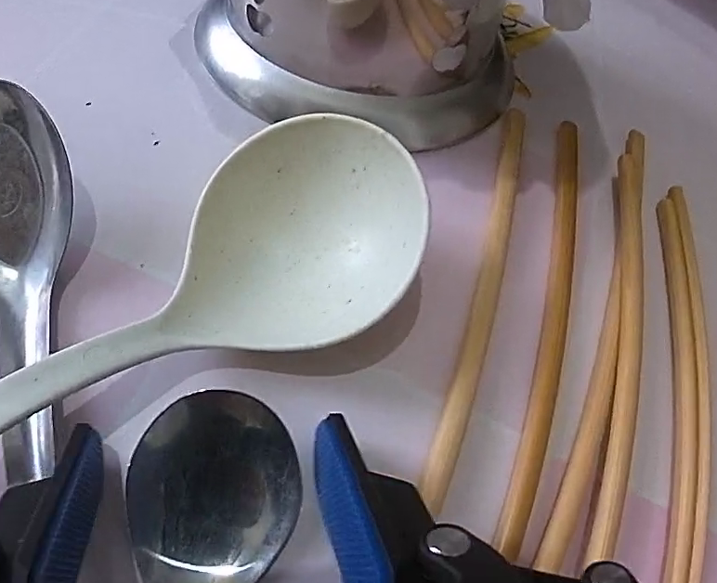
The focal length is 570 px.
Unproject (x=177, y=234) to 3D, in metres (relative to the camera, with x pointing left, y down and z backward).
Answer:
(0.049, -0.016, -0.149)

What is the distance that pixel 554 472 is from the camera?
0.14 meters

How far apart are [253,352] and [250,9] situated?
105 millimetres

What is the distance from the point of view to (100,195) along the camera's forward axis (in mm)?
151

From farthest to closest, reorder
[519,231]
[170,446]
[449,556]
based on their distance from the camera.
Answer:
[519,231]
[170,446]
[449,556]

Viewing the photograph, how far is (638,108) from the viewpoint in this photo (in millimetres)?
214

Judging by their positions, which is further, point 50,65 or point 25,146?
point 50,65

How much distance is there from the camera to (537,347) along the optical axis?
15.1cm

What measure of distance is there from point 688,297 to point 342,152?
0.12 meters

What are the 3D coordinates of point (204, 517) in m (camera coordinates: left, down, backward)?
(0.030, 0.047, -0.108)

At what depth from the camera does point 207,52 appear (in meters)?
0.18

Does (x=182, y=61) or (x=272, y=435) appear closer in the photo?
(x=272, y=435)

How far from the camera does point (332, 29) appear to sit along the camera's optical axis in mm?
153

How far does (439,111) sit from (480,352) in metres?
0.08

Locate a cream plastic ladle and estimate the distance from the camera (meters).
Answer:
(286, 251), 0.139 meters

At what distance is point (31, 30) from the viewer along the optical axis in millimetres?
184

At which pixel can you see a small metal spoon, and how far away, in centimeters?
(212, 501), 11.0 centimeters

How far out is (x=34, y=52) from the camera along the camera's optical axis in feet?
0.58

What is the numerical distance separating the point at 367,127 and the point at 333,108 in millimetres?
40
